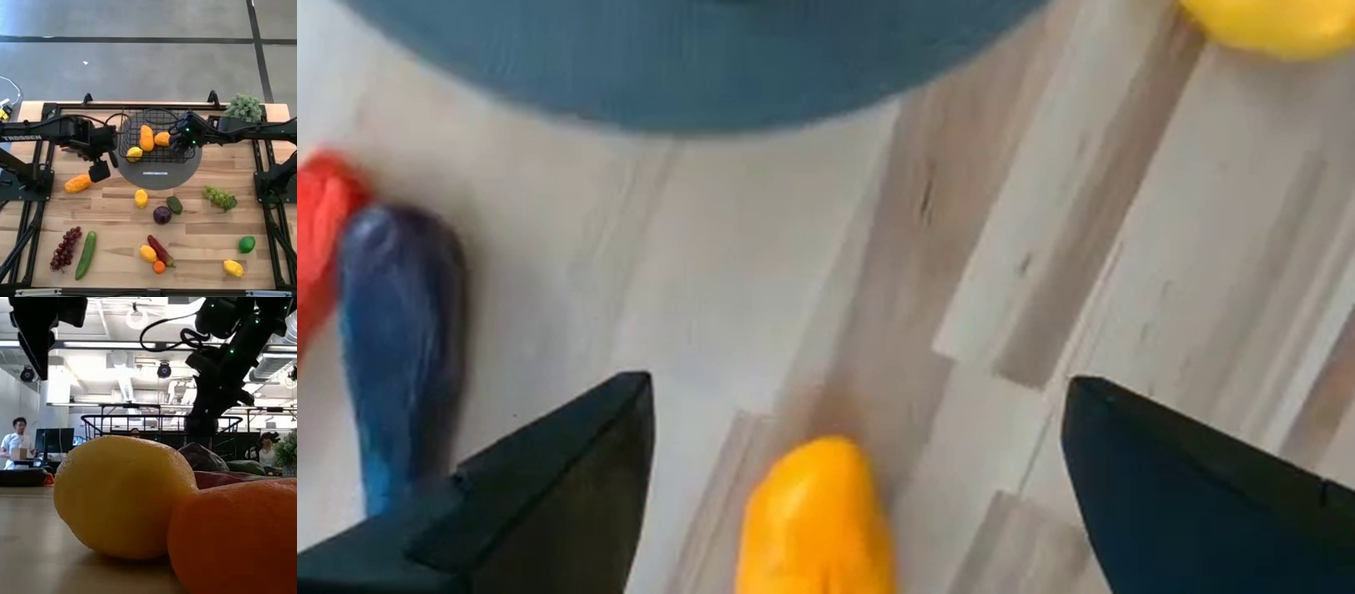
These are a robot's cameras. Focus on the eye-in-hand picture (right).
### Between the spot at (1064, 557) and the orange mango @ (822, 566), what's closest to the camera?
The orange mango @ (822, 566).

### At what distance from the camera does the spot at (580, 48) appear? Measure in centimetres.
Around 27.5cm.

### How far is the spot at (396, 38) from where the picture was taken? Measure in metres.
Around 0.275m.

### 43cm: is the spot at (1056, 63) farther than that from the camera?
No.

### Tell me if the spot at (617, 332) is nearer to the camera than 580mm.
Yes.

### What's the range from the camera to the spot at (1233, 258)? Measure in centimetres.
Around 28.7cm.

